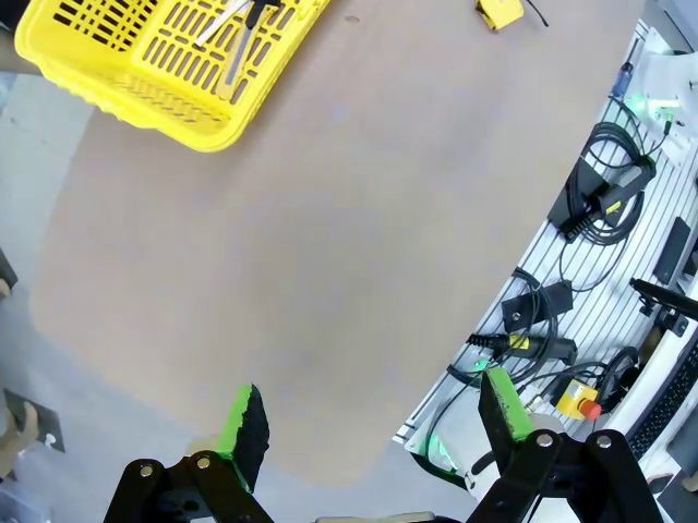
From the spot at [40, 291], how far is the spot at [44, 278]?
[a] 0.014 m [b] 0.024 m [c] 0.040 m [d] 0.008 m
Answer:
[b] 0.024 m
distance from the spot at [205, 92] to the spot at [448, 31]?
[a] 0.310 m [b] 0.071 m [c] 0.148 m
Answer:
[a] 0.310 m
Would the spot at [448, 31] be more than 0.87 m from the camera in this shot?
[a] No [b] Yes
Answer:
[a] No
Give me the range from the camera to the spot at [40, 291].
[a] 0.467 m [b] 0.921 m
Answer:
[a] 0.467 m
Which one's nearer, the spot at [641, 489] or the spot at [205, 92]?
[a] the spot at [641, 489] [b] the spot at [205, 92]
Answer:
[a] the spot at [641, 489]
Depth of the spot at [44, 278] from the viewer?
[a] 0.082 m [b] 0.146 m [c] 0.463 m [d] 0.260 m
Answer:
[c] 0.463 m
